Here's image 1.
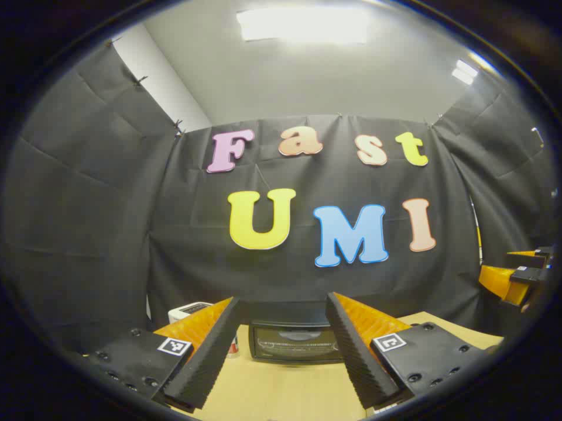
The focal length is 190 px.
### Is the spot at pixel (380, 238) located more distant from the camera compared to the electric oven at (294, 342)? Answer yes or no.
yes

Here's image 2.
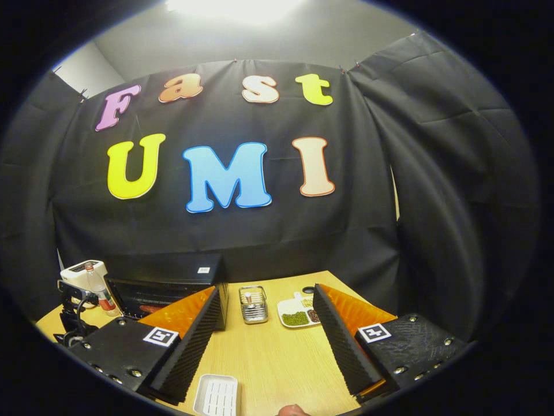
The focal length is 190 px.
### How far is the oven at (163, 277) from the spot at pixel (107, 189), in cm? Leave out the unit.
63.1

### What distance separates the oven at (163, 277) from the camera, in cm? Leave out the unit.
34.3

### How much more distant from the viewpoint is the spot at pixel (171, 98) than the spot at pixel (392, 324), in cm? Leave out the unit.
57.8

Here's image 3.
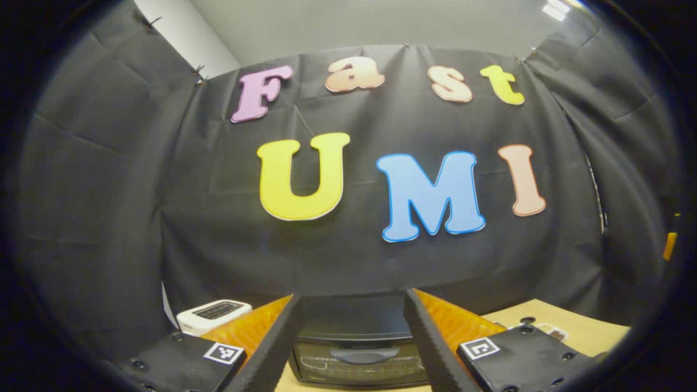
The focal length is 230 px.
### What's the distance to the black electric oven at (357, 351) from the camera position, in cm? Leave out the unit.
30.2

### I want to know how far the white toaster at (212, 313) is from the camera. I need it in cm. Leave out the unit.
44.5

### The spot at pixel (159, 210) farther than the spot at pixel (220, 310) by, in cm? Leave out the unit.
23.9

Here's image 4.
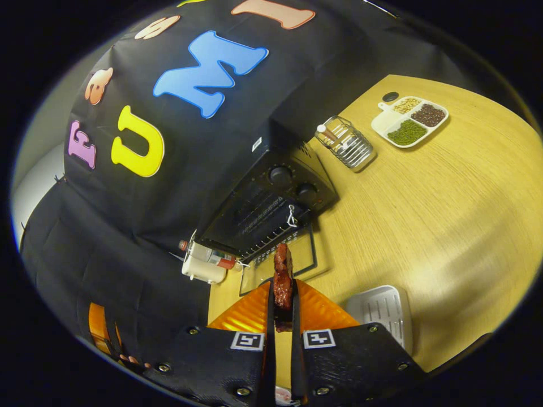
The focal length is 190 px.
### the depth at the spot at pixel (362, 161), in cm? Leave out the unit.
31.5

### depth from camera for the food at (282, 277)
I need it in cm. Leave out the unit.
11.4

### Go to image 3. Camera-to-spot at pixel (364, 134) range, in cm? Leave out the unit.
82.0

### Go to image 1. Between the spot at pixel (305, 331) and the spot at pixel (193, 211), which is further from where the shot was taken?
spot at pixel (193, 211)

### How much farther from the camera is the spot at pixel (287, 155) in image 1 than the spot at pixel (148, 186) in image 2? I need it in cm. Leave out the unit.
48.9

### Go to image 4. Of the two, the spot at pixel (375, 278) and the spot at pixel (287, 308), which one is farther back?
spot at pixel (375, 278)

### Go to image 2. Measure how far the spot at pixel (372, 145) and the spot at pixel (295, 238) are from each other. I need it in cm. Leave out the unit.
64.3

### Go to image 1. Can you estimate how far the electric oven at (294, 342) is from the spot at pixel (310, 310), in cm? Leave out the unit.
31.8

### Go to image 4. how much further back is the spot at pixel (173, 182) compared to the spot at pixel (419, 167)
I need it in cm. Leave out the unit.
50.6

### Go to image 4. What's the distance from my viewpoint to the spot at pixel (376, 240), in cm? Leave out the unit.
23.6

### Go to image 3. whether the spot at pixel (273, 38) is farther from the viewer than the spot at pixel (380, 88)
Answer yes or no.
yes

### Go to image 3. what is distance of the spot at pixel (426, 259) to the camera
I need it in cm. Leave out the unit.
67.0

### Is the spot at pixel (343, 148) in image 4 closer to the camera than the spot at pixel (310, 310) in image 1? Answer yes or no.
yes

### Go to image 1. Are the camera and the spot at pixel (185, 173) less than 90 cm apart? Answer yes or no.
no

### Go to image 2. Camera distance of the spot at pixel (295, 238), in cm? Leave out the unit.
73.1

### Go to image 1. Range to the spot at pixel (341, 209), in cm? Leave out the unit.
92.9

